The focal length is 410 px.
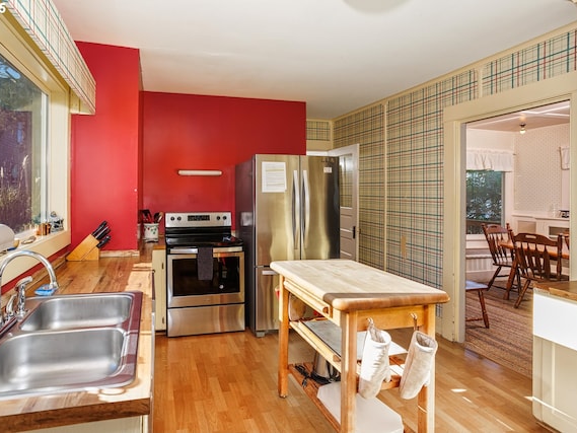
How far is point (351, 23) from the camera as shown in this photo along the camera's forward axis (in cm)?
273

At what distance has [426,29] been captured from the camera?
9.26 ft

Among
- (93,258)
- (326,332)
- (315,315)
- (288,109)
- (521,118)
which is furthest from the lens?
(521,118)

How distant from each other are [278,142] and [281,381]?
9.68ft

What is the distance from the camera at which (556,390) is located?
227 cm

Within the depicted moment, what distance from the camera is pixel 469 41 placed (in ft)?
9.89

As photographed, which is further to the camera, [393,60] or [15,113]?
[393,60]

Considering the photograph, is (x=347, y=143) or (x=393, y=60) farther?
(x=347, y=143)

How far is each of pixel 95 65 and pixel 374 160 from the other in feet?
10.4

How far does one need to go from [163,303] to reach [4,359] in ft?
8.00

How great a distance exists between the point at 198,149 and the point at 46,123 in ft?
6.11

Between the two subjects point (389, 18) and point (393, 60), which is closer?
point (389, 18)

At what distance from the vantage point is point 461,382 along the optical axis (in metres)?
2.92

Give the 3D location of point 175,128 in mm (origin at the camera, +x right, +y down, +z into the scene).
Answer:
(-1236, -968, 4502)

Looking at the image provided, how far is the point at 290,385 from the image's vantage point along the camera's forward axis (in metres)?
2.85

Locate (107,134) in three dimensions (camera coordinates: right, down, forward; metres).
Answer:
(-1.38, -0.63, 3.12)

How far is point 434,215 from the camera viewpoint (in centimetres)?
398

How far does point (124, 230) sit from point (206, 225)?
1.19 metres

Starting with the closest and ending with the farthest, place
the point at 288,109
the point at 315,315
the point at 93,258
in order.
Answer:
the point at 93,258
the point at 315,315
the point at 288,109

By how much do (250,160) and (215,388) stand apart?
2.08 meters

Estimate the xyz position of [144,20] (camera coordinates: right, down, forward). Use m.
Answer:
(-0.94, -1.27, 2.67)

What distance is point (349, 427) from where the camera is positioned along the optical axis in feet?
5.95

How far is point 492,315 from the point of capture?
462 centimetres
